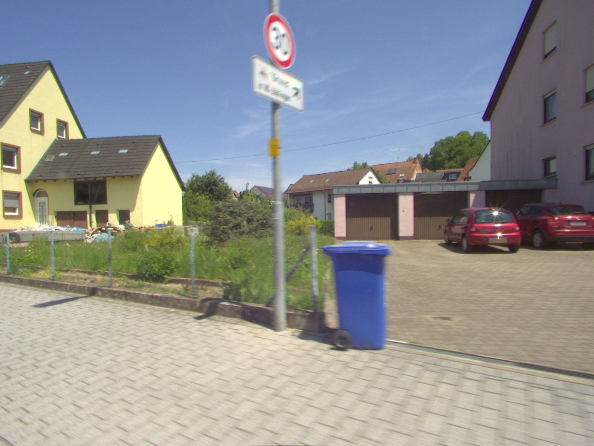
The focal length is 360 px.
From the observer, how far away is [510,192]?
1673cm

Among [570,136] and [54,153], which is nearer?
[570,136]

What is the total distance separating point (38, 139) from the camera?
24511 millimetres

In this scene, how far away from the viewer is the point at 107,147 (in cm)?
2500

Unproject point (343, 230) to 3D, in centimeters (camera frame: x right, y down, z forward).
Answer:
(223, 35, 1743)

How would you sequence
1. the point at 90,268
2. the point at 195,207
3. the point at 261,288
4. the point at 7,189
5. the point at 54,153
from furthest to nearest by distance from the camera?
the point at 195,207
the point at 54,153
the point at 7,189
the point at 90,268
the point at 261,288

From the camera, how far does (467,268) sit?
29.9ft

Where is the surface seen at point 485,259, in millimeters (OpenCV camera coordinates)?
(5350, 1005, 10530)

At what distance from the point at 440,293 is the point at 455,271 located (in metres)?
2.58

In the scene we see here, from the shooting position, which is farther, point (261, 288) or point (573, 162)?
point (573, 162)

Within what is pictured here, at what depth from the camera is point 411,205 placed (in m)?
17.0

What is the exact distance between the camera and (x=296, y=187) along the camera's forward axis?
62.9 metres

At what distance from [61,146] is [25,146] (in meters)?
2.42

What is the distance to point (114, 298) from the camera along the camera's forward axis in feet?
20.7

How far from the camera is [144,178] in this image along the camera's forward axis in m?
23.4

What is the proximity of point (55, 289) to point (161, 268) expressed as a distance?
2.09 m

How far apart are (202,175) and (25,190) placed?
4539cm

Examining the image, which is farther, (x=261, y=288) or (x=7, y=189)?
(x=7, y=189)

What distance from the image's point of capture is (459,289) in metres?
6.74

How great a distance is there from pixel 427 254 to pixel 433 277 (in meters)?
4.19

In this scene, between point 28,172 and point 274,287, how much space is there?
25.7m

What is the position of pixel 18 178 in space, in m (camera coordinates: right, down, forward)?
(-17.87, -2.73, 22.90)

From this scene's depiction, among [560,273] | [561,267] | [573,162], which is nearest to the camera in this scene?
[560,273]
